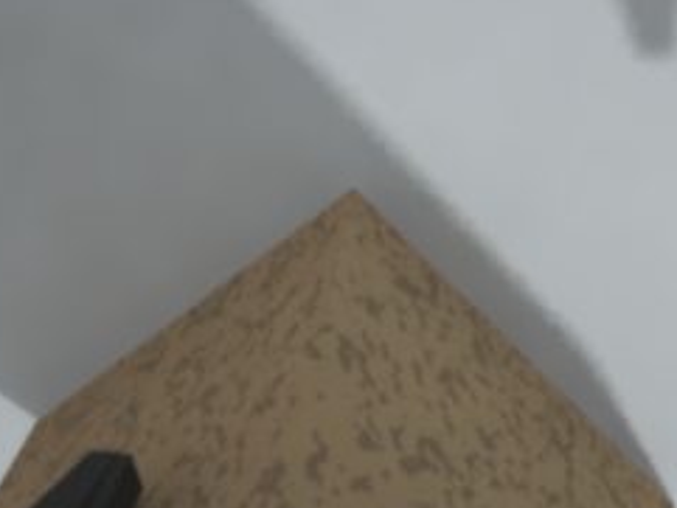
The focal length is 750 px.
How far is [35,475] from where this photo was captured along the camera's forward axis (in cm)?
17.7

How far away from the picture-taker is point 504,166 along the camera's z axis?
146mm

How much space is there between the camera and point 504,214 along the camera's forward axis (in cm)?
15.3

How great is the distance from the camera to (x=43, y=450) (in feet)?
0.608

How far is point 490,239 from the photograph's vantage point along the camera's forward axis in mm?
157

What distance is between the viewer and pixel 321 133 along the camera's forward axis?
0.148m

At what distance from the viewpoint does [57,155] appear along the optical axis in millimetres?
159
